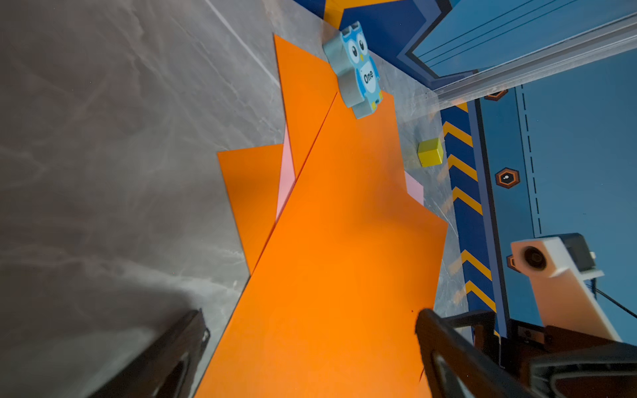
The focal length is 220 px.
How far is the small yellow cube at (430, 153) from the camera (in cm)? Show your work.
Actual span: about 3.9 cm
Edge pixels: (427, 140), (433, 165)
Apparent span = sqrt((433 - 427)^2 + (165 - 140)^2) = 26 px
Distance = focal length * actual span / apparent span = 220 * 3.9 / 26 = 33.0 cm
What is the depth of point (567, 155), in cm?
46.7
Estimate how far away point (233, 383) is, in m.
0.11
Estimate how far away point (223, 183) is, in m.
0.11
